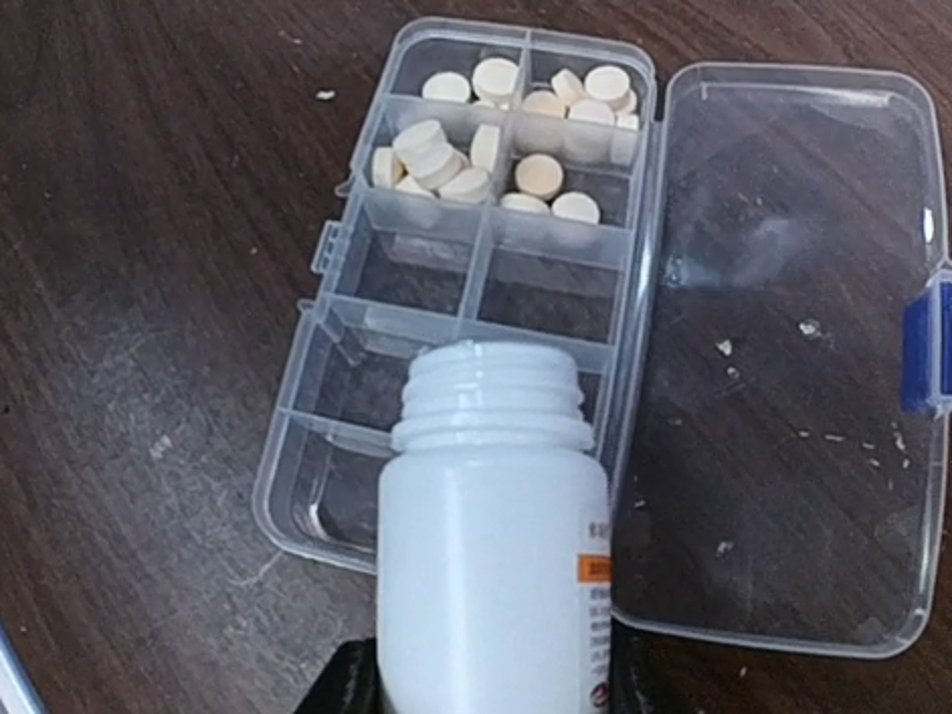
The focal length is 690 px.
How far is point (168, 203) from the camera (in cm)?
16.9
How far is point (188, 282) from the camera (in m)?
0.161
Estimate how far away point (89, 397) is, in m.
0.152
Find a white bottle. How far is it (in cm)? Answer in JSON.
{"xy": [494, 492], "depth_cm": 8.2}
